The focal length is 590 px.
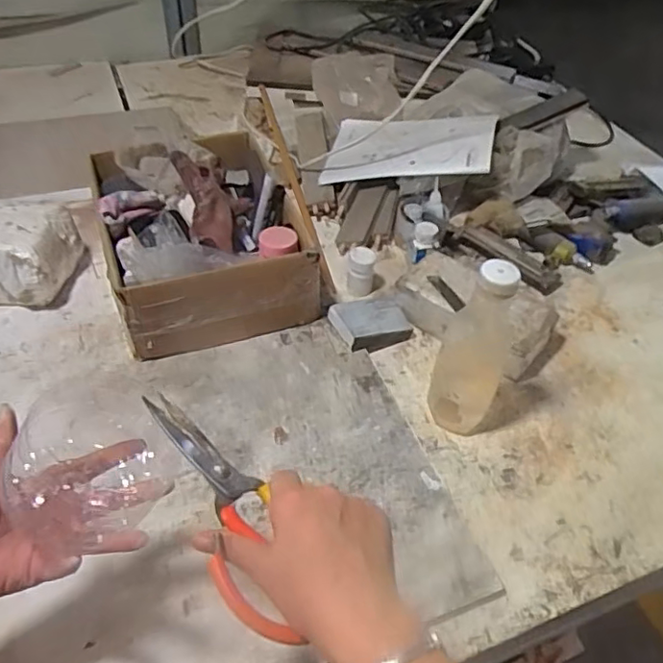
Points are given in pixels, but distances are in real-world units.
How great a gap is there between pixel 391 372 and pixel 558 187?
0.569m

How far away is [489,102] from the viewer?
3.789 feet

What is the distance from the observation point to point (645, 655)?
137.7cm

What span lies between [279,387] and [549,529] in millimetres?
351

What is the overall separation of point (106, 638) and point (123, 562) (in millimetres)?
69

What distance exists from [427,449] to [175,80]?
1178mm

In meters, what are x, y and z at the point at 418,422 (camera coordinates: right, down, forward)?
(0.108, 0.113, 0.727)

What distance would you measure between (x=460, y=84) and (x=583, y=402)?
0.734 metres

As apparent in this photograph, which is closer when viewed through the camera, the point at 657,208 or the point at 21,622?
the point at 21,622

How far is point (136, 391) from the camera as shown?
2.370 feet

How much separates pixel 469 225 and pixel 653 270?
316 mm

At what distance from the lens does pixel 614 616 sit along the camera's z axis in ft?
4.709

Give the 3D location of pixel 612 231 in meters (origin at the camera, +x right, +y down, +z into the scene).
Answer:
(0.493, -0.176, 1.028)

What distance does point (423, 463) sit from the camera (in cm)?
66.6

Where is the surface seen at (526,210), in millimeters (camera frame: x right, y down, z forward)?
(350, -217, 1055)

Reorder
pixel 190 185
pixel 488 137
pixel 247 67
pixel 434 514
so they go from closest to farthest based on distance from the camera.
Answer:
pixel 434 514
pixel 190 185
pixel 488 137
pixel 247 67

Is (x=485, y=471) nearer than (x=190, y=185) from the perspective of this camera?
Yes

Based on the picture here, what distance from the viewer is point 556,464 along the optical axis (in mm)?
691

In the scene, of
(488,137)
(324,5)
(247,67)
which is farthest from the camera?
(324,5)

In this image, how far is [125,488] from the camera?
448 millimetres

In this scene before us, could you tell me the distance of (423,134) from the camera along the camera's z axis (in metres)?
1.090

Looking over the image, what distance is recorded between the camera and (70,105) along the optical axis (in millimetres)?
1372

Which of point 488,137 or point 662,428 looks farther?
point 488,137
